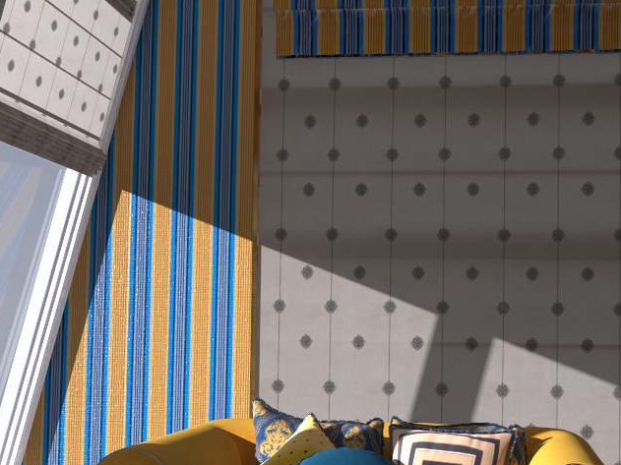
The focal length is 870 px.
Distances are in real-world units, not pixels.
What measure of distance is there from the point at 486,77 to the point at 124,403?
9.50 feet

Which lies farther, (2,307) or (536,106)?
(2,307)

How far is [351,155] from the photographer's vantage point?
5228 millimetres

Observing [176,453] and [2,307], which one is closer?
[176,453]

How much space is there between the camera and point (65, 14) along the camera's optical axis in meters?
4.74

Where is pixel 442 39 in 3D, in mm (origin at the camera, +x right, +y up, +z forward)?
(771, 1123, 5131)

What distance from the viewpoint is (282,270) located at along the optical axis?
206 inches

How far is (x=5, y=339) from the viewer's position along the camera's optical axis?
28.8 m

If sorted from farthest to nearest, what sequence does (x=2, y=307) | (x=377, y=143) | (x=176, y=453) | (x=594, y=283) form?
(x=2, y=307) > (x=377, y=143) > (x=594, y=283) > (x=176, y=453)

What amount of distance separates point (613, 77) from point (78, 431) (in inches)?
149

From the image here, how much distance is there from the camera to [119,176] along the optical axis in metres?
5.46

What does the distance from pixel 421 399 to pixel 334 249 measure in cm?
102

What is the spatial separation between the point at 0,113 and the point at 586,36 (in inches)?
124

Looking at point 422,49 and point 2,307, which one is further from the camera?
point 2,307

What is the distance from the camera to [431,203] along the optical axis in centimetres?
510

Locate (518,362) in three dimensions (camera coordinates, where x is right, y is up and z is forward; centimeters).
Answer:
(119, -74, 490)

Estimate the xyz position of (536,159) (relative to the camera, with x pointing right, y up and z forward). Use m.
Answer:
(1.31, 0.42, 5.01)

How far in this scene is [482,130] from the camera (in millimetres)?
5094

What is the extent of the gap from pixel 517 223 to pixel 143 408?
247 centimetres

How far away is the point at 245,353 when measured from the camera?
5183mm

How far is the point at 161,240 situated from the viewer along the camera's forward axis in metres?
5.36

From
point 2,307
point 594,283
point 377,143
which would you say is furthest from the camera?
point 2,307

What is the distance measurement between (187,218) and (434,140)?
1.55 meters
